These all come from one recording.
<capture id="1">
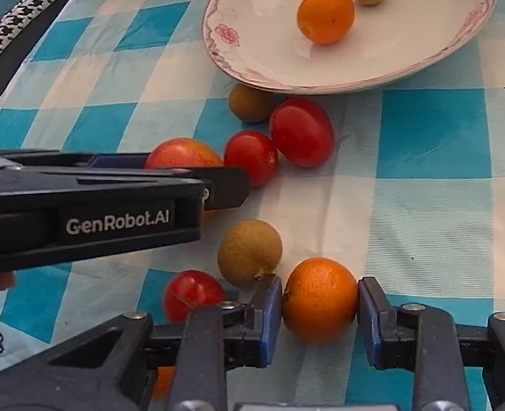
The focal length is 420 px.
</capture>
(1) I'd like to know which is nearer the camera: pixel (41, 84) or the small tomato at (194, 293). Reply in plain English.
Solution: Looks like the small tomato at (194, 293).
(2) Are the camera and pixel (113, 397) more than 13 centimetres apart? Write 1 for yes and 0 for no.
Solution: 0
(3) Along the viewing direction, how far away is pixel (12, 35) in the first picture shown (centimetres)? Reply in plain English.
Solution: Roughly 35.5 centimetres.
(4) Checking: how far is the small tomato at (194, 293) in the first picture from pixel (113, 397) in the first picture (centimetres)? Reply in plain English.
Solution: ~11.5 centimetres
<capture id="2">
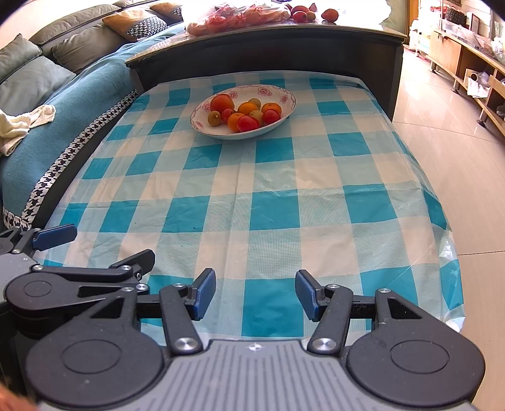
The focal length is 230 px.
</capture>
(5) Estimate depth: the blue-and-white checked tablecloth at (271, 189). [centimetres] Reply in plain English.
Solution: It's roughly 29.0 centimetres from the lens.
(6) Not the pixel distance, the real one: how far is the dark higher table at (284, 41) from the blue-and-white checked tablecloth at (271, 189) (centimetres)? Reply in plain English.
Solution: Estimated: 34.8 centimetres.
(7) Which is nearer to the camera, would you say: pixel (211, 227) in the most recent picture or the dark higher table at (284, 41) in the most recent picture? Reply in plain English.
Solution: It looks like pixel (211, 227) in the most recent picture is nearer.
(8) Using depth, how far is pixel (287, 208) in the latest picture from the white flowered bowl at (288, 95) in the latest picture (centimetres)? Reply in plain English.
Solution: Straight line: 23.5 centimetres.
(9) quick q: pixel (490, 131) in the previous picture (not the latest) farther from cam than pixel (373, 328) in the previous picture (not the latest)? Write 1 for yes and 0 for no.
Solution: 1
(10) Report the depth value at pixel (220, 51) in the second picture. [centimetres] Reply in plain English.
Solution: Depth: 41.3 centimetres.
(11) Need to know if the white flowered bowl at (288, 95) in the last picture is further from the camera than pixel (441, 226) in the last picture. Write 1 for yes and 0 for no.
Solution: 1
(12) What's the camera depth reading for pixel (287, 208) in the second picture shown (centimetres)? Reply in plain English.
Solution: It's 26.8 centimetres away.
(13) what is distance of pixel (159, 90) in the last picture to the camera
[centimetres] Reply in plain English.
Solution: Estimated at 48.7 centimetres.
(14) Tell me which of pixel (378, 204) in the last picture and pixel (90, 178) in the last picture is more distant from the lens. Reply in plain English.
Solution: Pixel (90, 178) in the last picture.
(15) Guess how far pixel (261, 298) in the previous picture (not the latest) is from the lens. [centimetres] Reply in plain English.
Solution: Approximately 11.7 centimetres.
